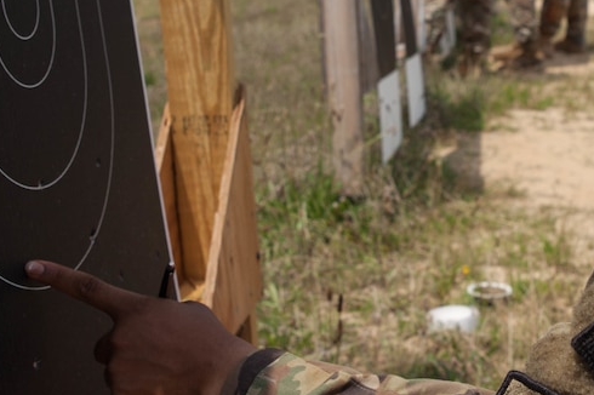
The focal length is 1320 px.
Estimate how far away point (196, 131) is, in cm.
114.8
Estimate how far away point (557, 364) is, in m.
0.685
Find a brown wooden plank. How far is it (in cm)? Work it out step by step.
Pixel: (235, 235)
Opposite edges: (233, 330), (240, 87)
Apparent size = sqrt((240 - 233)**2 + (330 - 87)**2) = 243 px
Actual size ~ 21.0 cm
Depth = focal length * actual size / apparent size = 1320 * 21.0 / 243 = 114.1 cm
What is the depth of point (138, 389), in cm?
81.4
